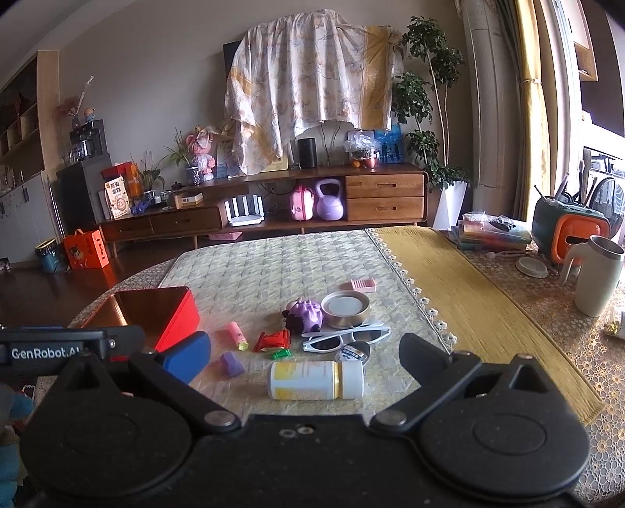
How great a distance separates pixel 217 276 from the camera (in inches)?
24.40

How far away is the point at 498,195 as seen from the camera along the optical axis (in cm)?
153.3

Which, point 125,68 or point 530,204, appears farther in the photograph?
point 125,68

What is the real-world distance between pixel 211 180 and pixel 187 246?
1.772ft

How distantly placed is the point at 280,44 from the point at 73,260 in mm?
2423

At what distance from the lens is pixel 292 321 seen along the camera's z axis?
0.408 metres

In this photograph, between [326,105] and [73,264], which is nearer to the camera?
[326,105]

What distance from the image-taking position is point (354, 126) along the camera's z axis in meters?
1.730

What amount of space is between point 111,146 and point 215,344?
2.541 metres

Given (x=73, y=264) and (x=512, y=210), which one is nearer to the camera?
(x=512, y=210)

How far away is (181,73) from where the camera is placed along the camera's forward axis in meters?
1.697

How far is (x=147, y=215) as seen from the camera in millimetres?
1900

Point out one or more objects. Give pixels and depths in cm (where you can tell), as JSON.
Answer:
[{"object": "purple block", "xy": [232, 363], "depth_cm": 35.9}, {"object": "empty red tin box", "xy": [164, 312]}, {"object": "round tin lid", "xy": [346, 308], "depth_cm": 44.2}, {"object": "yellow runner", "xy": [461, 296], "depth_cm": 46.3}, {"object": "wooden TV cabinet", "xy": [384, 209], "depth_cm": 176.2}, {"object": "pink highlighter", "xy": [237, 333], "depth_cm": 41.5}]

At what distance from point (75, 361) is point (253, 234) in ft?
7.072

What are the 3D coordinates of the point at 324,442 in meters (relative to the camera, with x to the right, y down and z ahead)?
(0.003, 0.035, 0.050)

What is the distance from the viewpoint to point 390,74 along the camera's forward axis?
1.530 m

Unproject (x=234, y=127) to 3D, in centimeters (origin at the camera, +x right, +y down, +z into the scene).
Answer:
(-50.0, -95.7, 180.2)

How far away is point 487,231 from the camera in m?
0.603
